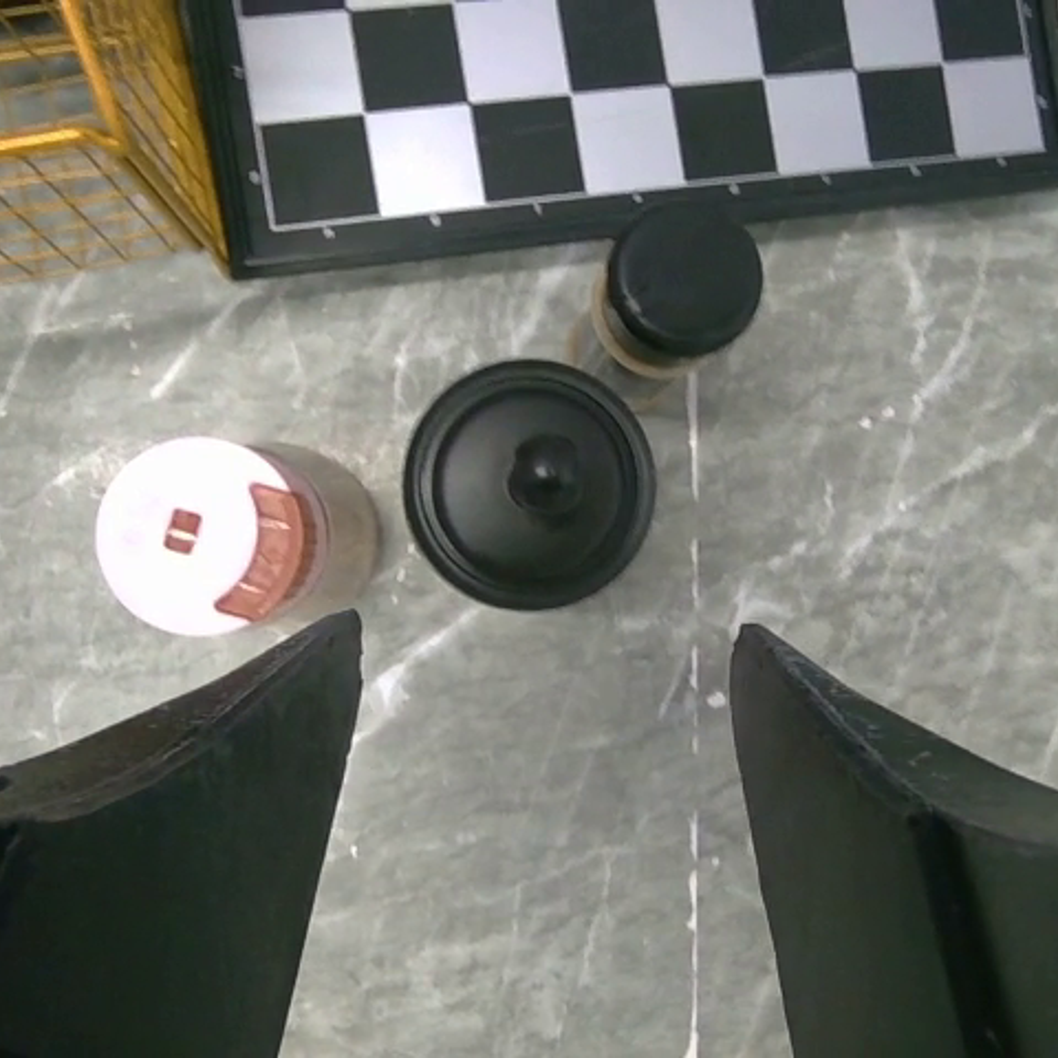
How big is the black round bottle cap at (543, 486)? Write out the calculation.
True size ≈ 6.1 cm
Endpoints: (404, 486), (655, 486)
Size in the image = 655 - 404 = 251 px
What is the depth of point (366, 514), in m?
0.294
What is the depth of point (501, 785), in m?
0.314
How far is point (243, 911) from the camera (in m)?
0.099
